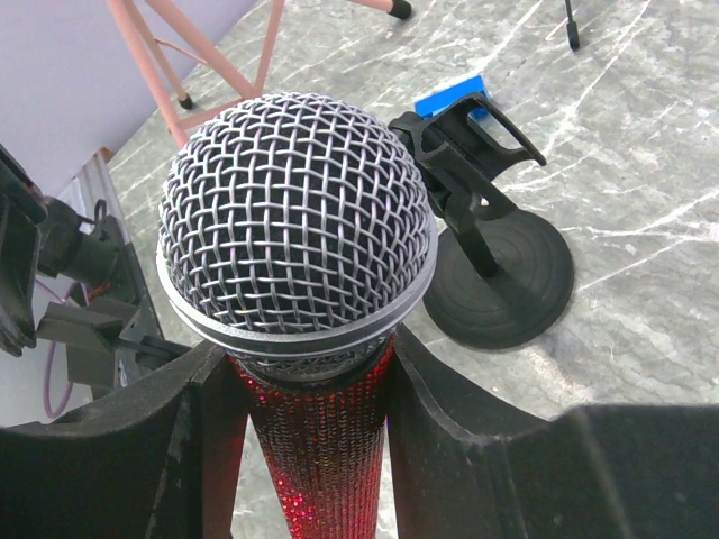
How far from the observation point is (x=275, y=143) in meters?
0.08

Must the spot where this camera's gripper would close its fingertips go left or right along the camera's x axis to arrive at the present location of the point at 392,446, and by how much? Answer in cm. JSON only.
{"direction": "right", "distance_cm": 2.1}

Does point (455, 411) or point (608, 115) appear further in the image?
point (608, 115)

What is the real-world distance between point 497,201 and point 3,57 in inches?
31.20

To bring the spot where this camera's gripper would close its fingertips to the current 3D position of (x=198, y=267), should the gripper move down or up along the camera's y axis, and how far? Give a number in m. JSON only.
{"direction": "up", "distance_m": 0.018}

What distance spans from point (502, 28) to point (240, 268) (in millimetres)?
507

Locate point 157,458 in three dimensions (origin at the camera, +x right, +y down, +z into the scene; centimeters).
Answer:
(-3.0, 2.8, 7.0)

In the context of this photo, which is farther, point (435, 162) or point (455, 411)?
point (435, 162)

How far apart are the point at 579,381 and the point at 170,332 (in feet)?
1.41

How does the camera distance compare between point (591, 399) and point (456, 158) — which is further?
point (591, 399)

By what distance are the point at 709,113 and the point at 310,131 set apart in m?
0.39

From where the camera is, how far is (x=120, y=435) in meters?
0.06

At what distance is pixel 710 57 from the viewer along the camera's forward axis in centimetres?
37.8

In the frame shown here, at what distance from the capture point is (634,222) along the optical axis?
35.6cm

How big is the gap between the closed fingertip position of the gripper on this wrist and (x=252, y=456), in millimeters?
330

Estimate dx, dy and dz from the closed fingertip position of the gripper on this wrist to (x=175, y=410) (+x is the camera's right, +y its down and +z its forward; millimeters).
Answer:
(-17, 5, -69)

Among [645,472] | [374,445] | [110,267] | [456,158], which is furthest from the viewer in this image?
[110,267]

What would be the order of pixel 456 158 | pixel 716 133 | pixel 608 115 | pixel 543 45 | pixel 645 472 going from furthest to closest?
1. pixel 543 45
2. pixel 608 115
3. pixel 716 133
4. pixel 456 158
5. pixel 645 472

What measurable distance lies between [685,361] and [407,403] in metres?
0.28

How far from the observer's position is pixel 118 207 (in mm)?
734

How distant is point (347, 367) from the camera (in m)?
0.10

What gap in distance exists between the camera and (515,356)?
358mm

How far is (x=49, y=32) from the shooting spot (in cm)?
68.8

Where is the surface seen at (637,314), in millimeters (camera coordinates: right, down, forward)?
(184, 30, 331)

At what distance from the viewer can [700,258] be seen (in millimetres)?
326

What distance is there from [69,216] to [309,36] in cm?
39.6

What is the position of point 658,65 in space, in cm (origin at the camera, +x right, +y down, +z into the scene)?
(23.7, -16.2, 39.5)
